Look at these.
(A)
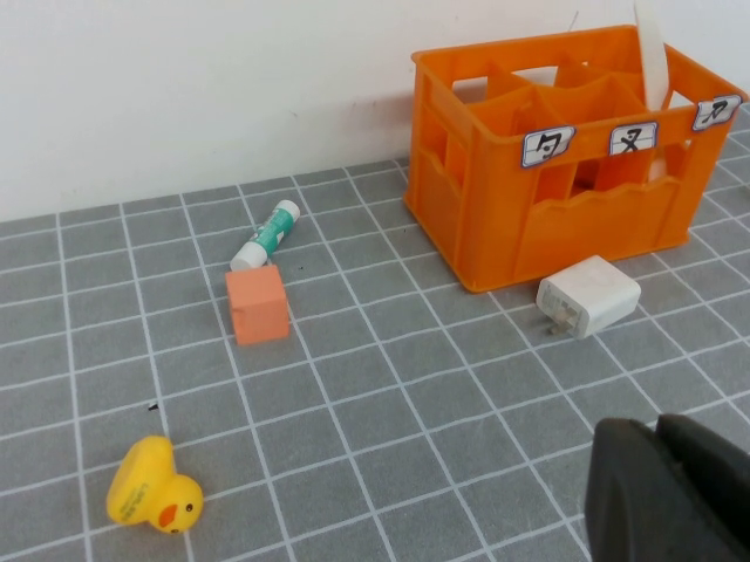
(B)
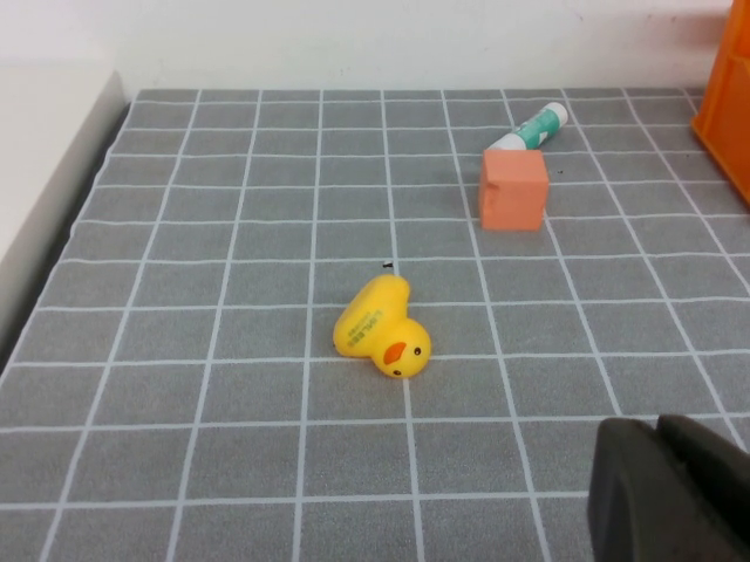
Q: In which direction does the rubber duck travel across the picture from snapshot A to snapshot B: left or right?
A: right
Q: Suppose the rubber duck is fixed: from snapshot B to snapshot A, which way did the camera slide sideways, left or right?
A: right
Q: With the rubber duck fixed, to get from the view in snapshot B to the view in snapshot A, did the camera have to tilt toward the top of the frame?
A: yes
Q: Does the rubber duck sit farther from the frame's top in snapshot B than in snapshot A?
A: no
